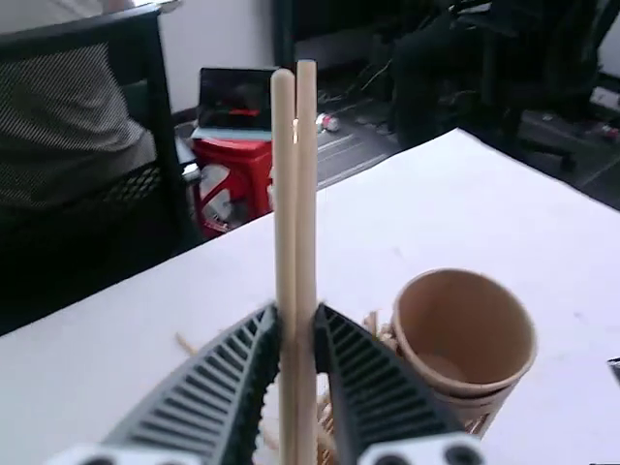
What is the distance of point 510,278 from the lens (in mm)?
493

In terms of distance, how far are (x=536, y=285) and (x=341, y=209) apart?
23.6 centimetres

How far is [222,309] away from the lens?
1.530 feet

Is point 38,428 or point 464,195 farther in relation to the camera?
point 464,195

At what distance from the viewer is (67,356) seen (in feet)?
1.418

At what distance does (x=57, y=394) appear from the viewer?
40.7cm

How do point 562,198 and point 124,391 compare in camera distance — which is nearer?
point 124,391

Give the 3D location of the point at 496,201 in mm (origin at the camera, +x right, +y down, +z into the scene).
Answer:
(253, -36, 576)

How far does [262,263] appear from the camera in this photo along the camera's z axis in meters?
0.509

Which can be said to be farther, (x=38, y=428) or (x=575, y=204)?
(x=575, y=204)

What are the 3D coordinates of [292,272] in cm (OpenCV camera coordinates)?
(-0.3, 1.3, 13.1)

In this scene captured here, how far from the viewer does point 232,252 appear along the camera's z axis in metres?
0.519

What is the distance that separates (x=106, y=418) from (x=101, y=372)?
46mm

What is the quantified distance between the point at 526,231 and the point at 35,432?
560mm

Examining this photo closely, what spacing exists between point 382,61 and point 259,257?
1.974 m

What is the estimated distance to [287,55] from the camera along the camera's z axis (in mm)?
2089

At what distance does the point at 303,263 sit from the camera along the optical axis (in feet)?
0.428

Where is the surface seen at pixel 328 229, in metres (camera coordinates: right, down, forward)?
(0.032, 0.001, 0.538)

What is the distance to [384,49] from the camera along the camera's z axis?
2.184 m

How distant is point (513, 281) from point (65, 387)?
0.471 meters

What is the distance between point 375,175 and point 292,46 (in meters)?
1.667
